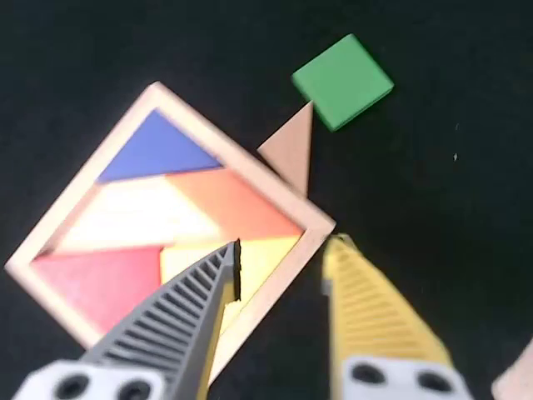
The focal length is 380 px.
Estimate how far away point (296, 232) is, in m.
0.183
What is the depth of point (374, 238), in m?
0.184
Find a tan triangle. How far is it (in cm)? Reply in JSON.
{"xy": [286, 150], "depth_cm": 19.0}
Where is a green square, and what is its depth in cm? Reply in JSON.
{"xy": [343, 81], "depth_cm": 18.4}
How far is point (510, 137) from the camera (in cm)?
18.2
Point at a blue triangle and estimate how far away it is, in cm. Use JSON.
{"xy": [158, 149], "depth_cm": 19.8}
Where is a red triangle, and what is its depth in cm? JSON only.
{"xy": [102, 283], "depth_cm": 19.2}
